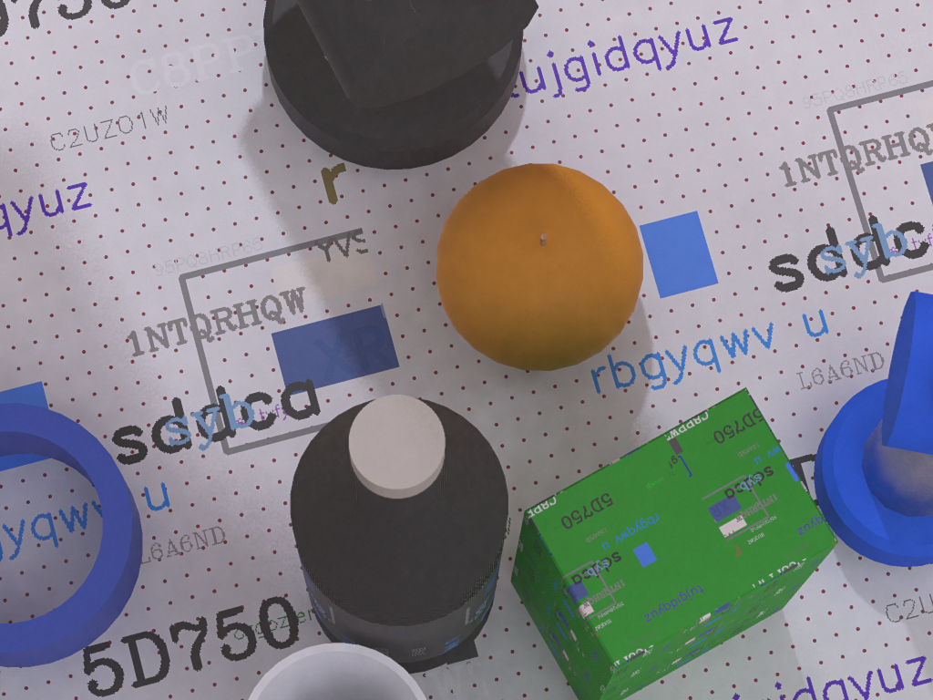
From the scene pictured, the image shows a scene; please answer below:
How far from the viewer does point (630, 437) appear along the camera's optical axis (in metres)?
1.278

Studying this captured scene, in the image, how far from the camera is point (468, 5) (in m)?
1.152

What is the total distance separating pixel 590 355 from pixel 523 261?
0.182 feet

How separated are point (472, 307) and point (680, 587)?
185 mm

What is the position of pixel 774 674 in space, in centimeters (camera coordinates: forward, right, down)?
(125.8, 12.4, 13.1)

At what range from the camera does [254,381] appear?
1281 millimetres

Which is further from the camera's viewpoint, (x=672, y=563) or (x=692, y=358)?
(x=692, y=358)

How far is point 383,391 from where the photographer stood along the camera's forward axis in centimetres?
128.1

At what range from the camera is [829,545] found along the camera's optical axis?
3.586ft

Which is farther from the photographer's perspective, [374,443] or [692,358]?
[692,358]

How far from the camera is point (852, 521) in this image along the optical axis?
4.062 ft

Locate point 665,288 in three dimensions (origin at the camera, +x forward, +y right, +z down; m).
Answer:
(1.292, 0.082, -0.025)

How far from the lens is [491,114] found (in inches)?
50.53

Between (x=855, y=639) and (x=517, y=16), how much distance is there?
0.948 ft

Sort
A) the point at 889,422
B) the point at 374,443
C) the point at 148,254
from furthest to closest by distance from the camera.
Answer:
1. the point at 148,254
2. the point at 889,422
3. the point at 374,443

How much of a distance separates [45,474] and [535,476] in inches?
7.87

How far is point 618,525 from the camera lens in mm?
1093

